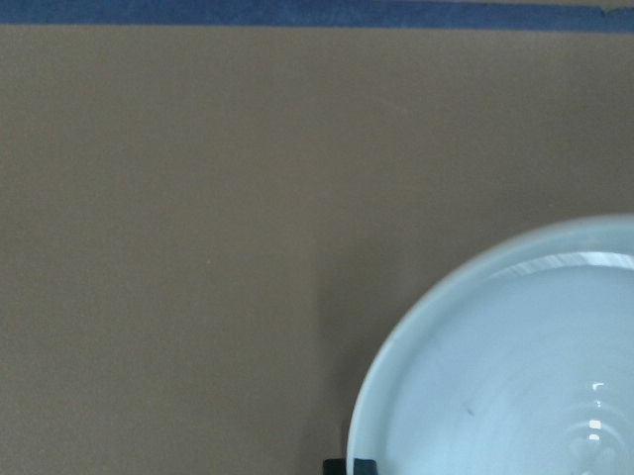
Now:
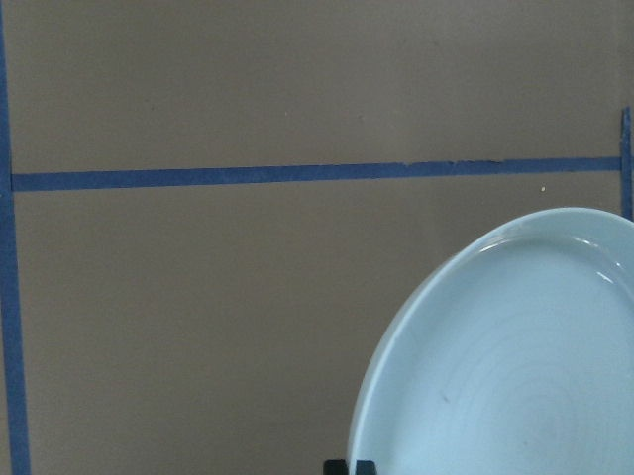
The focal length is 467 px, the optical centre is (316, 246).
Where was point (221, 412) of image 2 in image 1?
[333, 403]
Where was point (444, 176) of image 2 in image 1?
out of view
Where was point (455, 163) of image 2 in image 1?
out of view
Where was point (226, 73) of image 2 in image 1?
out of view
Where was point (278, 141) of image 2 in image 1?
out of view
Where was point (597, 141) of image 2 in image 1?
out of view
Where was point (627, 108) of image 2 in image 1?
out of view
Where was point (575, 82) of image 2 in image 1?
out of view
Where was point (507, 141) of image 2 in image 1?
out of view
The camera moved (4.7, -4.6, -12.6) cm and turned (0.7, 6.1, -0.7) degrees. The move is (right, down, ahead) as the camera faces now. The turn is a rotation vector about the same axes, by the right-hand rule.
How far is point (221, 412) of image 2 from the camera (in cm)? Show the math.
Same point in image 1: (333, 403)
Lens distortion: small
Corrected for the turn = (333, 403) rotated by (-0.7, -6.1, 0.7) degrees = (281, 410)
Disparity in x = 281 - 221 = 60 px
Pixels from centre = 281 - 316 = -35 px
Depth = (focal length × move right - pixels from centre × move ahead) / disparity = (467 × 4.7 - (-35) × (-12.6)) / 60 = (2194.9 - 441) / 60 = 1753.9 / 60 = 29.2 cm
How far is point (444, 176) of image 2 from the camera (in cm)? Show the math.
Same point in image 1: out of view, so can't triangulate
Depth by eye ≈ 32.1 cm
